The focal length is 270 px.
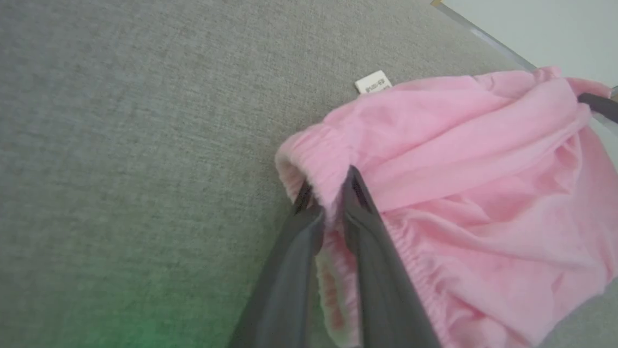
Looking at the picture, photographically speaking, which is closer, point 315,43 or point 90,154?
point 90,154

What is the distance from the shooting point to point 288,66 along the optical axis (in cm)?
12.4

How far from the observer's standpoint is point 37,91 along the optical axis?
0.082 m

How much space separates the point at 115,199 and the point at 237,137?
1.71 inches

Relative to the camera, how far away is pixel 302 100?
4.81 inches

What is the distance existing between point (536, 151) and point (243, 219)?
0.195m

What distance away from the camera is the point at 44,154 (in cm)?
7.9

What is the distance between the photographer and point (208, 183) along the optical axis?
0.096 metres

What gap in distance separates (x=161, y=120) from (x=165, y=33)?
39 mm

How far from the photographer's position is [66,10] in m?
0.092

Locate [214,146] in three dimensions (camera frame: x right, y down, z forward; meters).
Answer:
(-0.035, -0.010, 0.100)

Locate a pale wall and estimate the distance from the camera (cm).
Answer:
[563,18], 83.2 cm

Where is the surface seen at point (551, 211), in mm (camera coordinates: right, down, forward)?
(151, 24, 157)

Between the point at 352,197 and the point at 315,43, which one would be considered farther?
the point at 315,43

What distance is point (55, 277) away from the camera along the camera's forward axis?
74 millimetres

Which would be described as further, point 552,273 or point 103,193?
point 552,273

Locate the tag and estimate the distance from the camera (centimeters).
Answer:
(372, 83), 14.5 centimeters

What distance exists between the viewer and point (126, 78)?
9.4 centimetres
